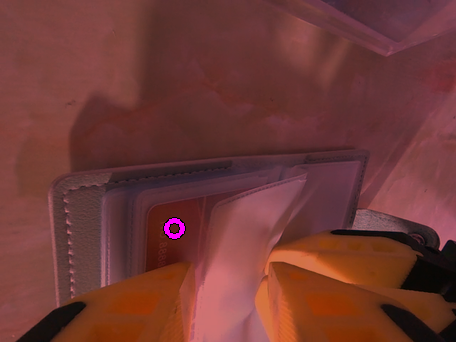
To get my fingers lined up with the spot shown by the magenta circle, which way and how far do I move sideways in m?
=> left 0.018
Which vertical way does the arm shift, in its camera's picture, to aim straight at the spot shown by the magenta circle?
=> up
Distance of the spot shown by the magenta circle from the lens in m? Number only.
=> 0.088
